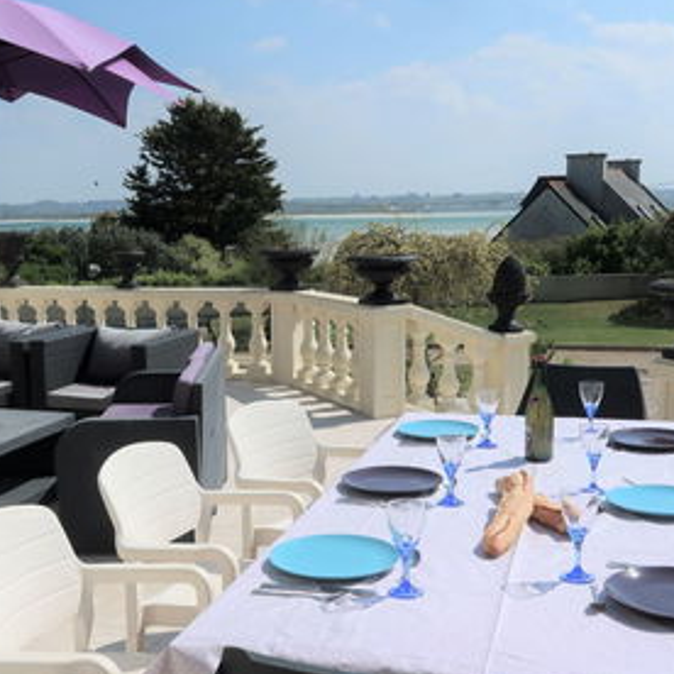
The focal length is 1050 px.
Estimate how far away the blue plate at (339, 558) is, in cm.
235.2
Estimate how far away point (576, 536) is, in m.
2.24
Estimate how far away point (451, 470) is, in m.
2.79
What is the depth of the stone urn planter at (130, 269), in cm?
916.0
